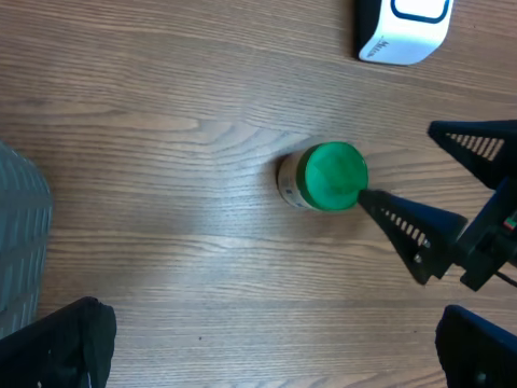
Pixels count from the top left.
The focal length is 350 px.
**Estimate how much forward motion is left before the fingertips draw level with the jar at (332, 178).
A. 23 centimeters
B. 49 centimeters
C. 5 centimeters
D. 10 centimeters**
A

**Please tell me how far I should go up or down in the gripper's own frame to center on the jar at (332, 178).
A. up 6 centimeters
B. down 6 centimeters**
B

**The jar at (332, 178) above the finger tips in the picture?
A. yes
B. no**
A

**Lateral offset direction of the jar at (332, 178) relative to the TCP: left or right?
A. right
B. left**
A

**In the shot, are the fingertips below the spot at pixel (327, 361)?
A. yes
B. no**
B

